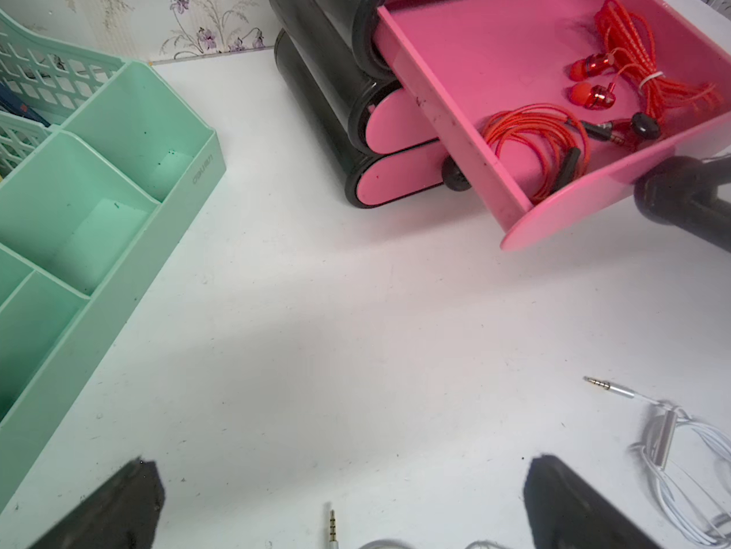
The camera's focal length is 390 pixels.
[INFO] the white jack plug at 332,531 axial distance ahead of gripper: 7 cm
[INFO] up-down alignment to the white jack plug at 332,531, tool frame: 14 cm down
